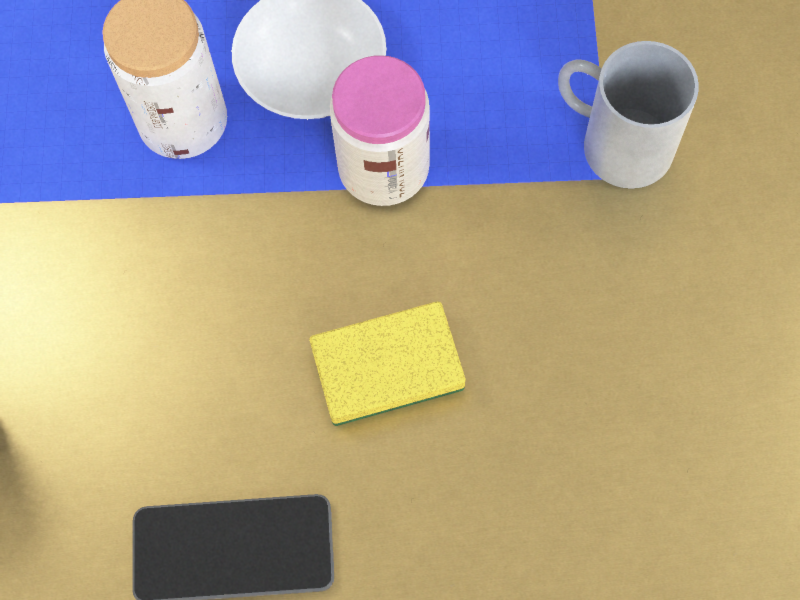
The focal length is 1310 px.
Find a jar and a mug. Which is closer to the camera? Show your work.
Jar: at (165, 75), depth ~ 103.6 cm
Mug: at (640, 97), depth ~ 114.7 cm
Compare the depths: 103.6 < 114.7
Answer: jar
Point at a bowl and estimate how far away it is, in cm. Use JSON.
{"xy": [302, 51], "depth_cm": 119.5}
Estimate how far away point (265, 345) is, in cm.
110.3
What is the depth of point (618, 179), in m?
1.133
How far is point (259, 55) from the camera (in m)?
1.188
